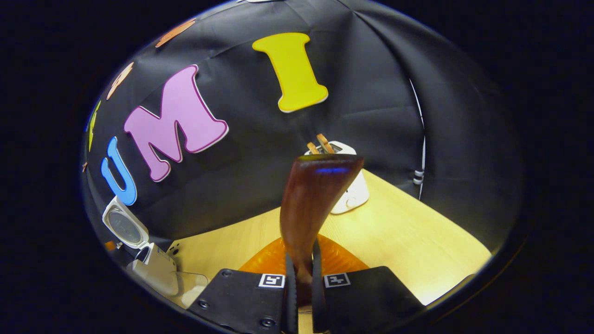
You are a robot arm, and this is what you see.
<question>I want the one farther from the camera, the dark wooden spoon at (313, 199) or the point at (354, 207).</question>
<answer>the point at (354, 207)</answer>
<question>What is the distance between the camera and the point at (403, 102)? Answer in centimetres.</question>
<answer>around 38.5 centimetres</answer>
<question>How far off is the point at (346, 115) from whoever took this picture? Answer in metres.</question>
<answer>around 0.473 metres</answer>
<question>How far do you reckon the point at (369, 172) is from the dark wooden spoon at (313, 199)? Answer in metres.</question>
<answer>around 0.517 metres</answer>
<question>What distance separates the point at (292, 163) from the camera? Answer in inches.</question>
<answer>around 20.6 inches</answer>
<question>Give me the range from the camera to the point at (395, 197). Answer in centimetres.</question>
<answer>around 33.9 centimetres</answer>
